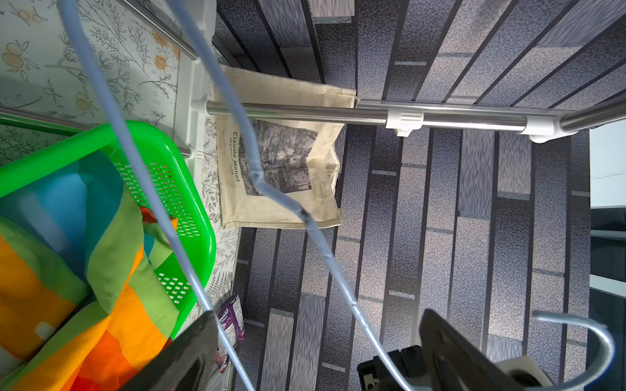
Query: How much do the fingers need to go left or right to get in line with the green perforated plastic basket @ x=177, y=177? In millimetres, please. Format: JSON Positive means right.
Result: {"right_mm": -188}
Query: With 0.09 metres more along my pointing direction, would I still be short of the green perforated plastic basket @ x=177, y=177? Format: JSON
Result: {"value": true}
